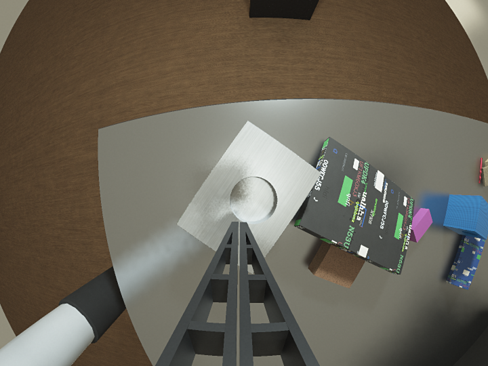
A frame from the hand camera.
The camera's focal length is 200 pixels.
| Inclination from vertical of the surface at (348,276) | 90 deg |
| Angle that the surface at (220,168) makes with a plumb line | 90 deg |
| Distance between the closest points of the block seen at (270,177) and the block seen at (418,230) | 18.8 centimeters |
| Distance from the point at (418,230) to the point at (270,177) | 24.6 centimeters |
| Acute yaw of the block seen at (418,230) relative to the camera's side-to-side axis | 34 deg |
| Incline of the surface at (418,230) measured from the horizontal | 1 deg |
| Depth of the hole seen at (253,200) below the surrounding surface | 1.2 centimeters |
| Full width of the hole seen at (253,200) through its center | 3.8 centimeters |
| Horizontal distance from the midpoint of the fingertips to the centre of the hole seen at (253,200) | 1.7 centimeters |
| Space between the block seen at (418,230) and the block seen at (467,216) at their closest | 7.1 centimeters |
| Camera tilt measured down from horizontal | 88 deg |
